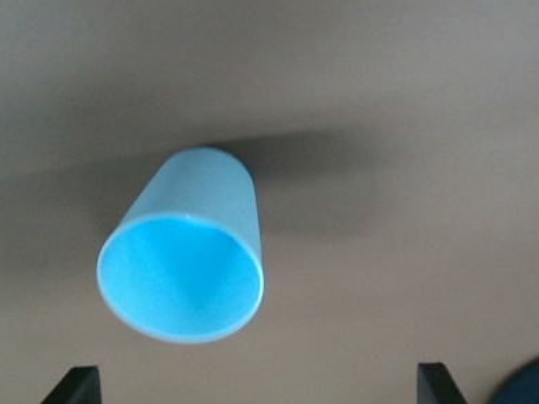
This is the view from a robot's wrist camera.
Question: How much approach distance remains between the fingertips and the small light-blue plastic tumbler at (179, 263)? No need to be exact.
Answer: 15 centimeters

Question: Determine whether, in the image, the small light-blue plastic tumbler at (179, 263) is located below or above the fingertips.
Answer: above

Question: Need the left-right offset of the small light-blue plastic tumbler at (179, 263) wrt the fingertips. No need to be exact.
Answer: 6 centimeters left

